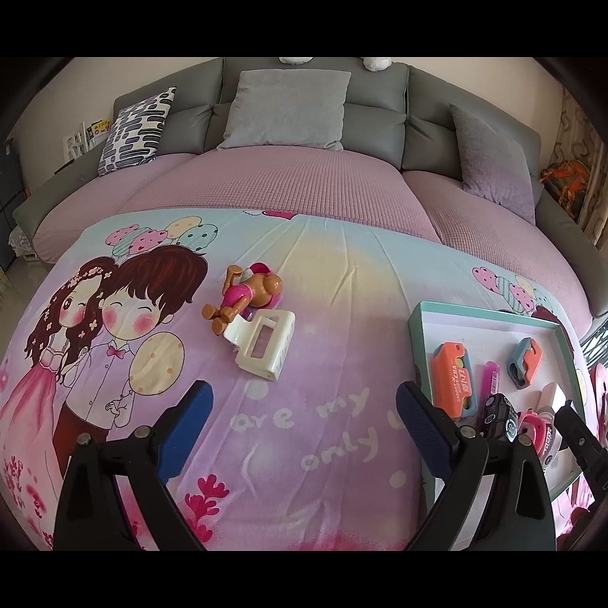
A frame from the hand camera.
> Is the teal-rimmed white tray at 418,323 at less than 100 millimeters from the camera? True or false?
false
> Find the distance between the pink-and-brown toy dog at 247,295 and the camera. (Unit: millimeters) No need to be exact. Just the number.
182
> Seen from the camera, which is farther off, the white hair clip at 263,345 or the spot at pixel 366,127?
spot at pixel 366,127
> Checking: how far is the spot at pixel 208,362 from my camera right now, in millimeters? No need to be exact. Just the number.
187
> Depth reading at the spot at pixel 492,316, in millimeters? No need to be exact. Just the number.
202
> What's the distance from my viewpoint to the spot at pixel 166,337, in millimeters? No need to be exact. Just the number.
197
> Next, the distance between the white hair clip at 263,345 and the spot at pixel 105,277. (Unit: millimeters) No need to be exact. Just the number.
254
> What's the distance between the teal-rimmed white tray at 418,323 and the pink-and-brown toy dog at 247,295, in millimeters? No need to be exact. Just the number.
149
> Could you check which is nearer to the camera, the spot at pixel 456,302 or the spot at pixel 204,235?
spot at pixel 456,302
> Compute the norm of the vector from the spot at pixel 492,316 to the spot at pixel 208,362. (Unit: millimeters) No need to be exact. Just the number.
301
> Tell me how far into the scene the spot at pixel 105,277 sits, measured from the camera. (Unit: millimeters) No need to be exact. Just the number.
228
